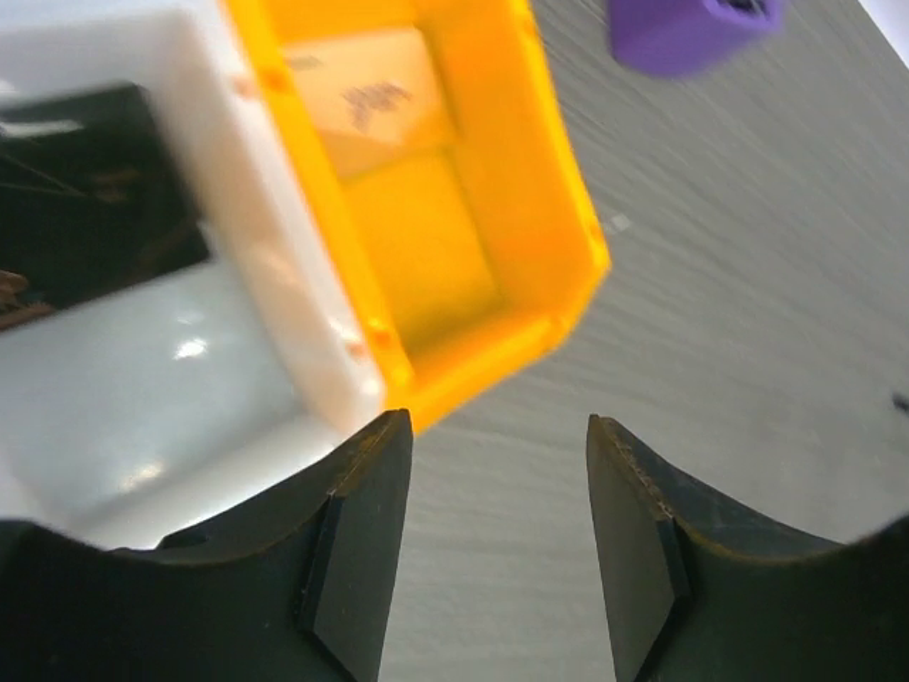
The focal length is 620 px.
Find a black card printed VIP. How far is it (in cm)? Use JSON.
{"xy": [53, 213], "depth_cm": 20.4}
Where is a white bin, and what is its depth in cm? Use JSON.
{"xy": [102, 434], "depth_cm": 23.2}
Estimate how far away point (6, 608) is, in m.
0.033
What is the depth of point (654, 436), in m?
0.419
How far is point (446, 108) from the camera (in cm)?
29.4
